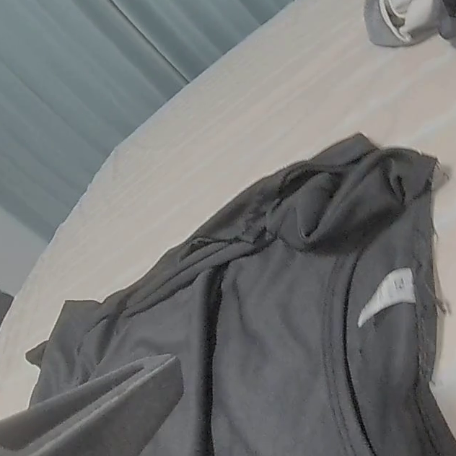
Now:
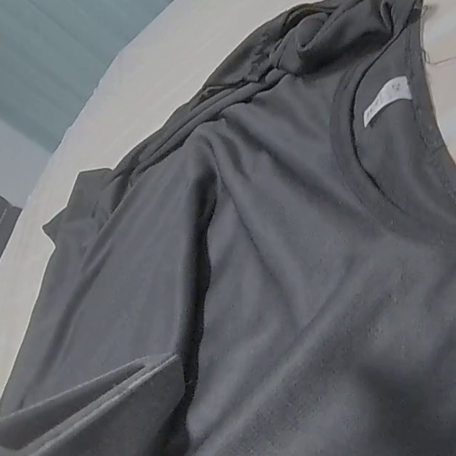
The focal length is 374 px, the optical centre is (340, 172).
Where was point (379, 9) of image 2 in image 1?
[389, 181]
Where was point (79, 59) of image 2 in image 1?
[77, 149]
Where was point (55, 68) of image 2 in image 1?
[52, 156]
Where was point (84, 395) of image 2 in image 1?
on the gripper
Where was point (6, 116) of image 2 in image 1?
[1, 199]
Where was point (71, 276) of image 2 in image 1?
hidden
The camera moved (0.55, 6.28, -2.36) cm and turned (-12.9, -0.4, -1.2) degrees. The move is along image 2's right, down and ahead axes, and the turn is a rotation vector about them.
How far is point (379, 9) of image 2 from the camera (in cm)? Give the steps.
Match in image 1: (389, 181)
Lens distortion: too large to triangulate
Depth by eye ~ 22.6 cm
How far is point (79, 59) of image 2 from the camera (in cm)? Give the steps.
Match in image 1: (77, 149)
Lens distortion: too large to triangulate
Depth by eye ~ 170.1 cm
